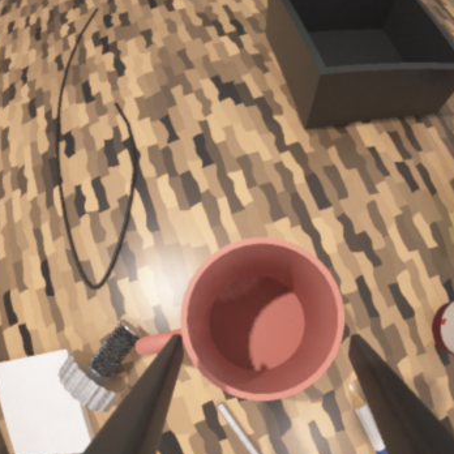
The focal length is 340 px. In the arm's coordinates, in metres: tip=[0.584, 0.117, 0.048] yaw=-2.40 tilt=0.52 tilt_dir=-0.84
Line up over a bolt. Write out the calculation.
Bolt: pixel (98, 371)
Spot straight below the gripper: (257, 339)
Gap right in the picture ≈ -0.112 m
Gap up in the picture ≈ -0.026 m
Picture right, in the arm's axes = (cos(yaw), sin(yaw)) = (cos(-2.40), sin(-2.40)) = (-0.737, -0.675)
Picture up, in the arm's axes = (-sin(yaw), cos(yaw)) = (0.675, -0.737)
Move = gap right * picture right + gap up * picture up = -0.112 * (-0.737, -0.675) + (-0.026) * (0.675, -0.737) = (0.065, 0.095) m
Target = tip + move = (0.584, 0.117) + (0.065, 0.095) = (0.649, 0.212) m
Distance to move = sqrt(0.065^2 + 0.095^2) = 0.115 m
Lined up to begin with (within 0.02 m)? 0.115 >= 0.02, so no
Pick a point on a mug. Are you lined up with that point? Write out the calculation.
Mug: pixel (258, 318)
Spot straight below the gripper: (257, 339)
Gap right in the picture ≈ 0.001 m
Gap up in the picture ≈ 0.015 m
Picture right, in the arm's axes = (cos(yaw), sin(yaw)) = (cos(-2.40), sin(-2.40)) = (-0.737, -0.675)
Picture up, in the arm's axes = (-sin(yaw), cos(yaw)) = (0.675, -0.737)
Move = gap right * picture right + gap up * picture up = 0.001 * (-0.737, -0.675) + 0.015 * (0.675, -0.737) = (0.009, -0.012) m
Target = tip + move = (0.584, 0.117) + (0.009, -0.012) = (0.593, 0.105) m
Distance to move = sqrt(0.009^2 + (-0.012)^2) = 0.015 m
Lined up (within 0.02 m)? 0.015 < 0.02, so yes
